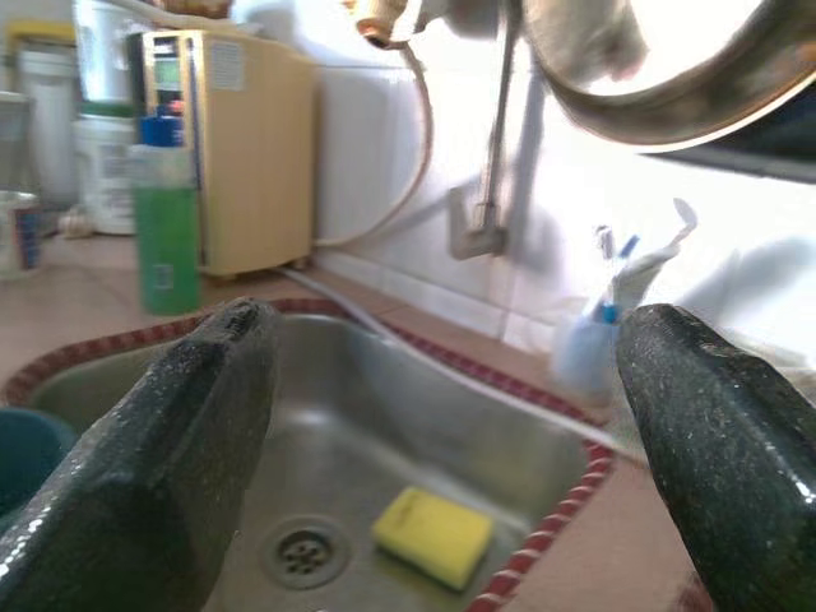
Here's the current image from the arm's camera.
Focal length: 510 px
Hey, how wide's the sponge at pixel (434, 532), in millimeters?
100 mm or so.
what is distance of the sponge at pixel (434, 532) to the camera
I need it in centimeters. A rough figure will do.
Roughly 47 cm.
